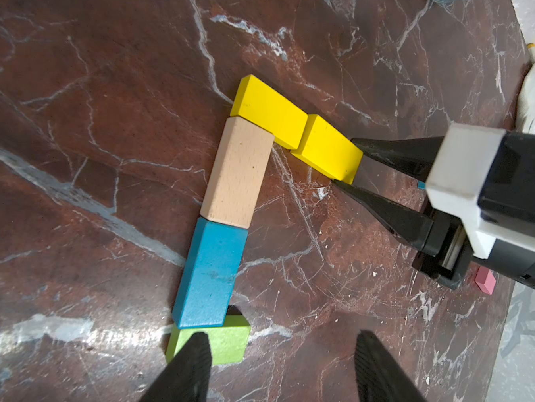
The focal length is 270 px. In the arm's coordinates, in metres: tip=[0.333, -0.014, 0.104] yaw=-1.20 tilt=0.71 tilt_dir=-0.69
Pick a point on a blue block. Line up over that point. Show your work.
Blue block: pixel (210, 275)
Going straight down, the gripper lands at: (204, 270)
Error right in the picture: about 0.004 m
Error up in the picture: about -0.004 m
Picture right, in the arm's axes = (cos(yaw), sin(yaw)) = (cos(-1.20), sin(-1.20)) = (0.362, -0.932)
Picture up, in the arm's axes = (-sin(yaw), cos(yaw)) = (0.932, 0.362)
Move = error right * picture right + error up * picture up = 0.004 * (0.362, -0.932) + (-0.004) * (0.932, 0.362) = (-0.002, -0.005) m
New position = tip + move = (0.333, -0.014) + (-0.002, -0.005) = (0.331, -0.019) m
Distance to move = sqrt((-0.002)^2 + (-0.005)^2) = 0.005 m
Lined up to begin with (within 0.02 m)? 0.005 < 0.02, so yes
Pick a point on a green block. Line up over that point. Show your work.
Green block: pixel (223, 338)
Going straight down, the gripper lands at: (204, 270)
Error right in the picture: about 0.012 m
Error up in the picture: about -0.047 m
Picture right, in the arm's axes = (cos(yaw), sin(yaw)) = (cos(-1.20), sin(-1.20)) = (0.362, -0.932)
Picture up, in the arm's axes = (-sin(yaw), cos(yaw)) = (0.932, 0.362)
Move = error right * picture right + error up * picture up = 0.012 * (0.362, -0.932) + (-0.047) * (0.932, 0.362) = (-0.039, -0.028) m
New position = tip + move = (0.333, -0.014) + (-0.039, -0.028) = (0.294, -0.042) m
Distance to move = sqrt((-0.039)^2 + (-0.028)^2) = 0.048 m
Lined up to begin with (within 0.02 m)? 0.048 >= 0.02, so no
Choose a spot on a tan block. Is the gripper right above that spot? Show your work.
Tan block: pixel (237, 171)
Going straight down, the gripper lands at: (204, 270)
Error right in the picture: about 0.022 m
Error up in the picture: about 0.053 m
Picture right, in the arm's axes = (cos(yaw), sin(yaw)) = (cos(-1.20), sin(-1.20)) = (0.362, -0.932)
Picture up, in the arm's axes = (-sin(yaw), cos(yaw)) = (0.932, 0.362)
Move = error right * picture right + error up * picture up = 0.022 * (0.362, -0.932) + 0.053 * (0.932, 0.362) = (0.057, -0.001) m
New position = tip + move = (0.333, -0.014) + (0.057, -0.001) = (0.390, -0.015) m
Distance to move = sqrt(0.057^2 + (-0.001)^2) = 0.057 m
Lined up (within 0.02 m)? 0.057 >= 0.02, so no
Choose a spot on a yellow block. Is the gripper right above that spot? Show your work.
Yellow block: pixel (269, 112)
Going straight down, the gripper lands at: (204, 270)
Error right in the picture: about 0.046 m
Error up in the picture: about 0.087 m
Picture right, in the arm's axes = (cos(yaw), sin(yaw)) = (cos(-1.20), sin(-1.20)) = (0.362, -0.932)
Picture up, in the arm's axes = (-sin(yaw), cos(yaw)) = (0.932, 0.362)
Move = error right * picture right + error up * picture up = 0.046 * (0.362, -0.932) + 0.087 * (0.932, 0.362) = (0.098, -0.011) m
New position = tip + move = (0.333, -0.014) + (0.098, -0.011) = (0.431, -0.025) m
Distance to move = sqrt(0.098^2 + (-0.011)^2) = 0.099 m
Lined up (within 0.02 m)? 0.099 >= 0.02, so no
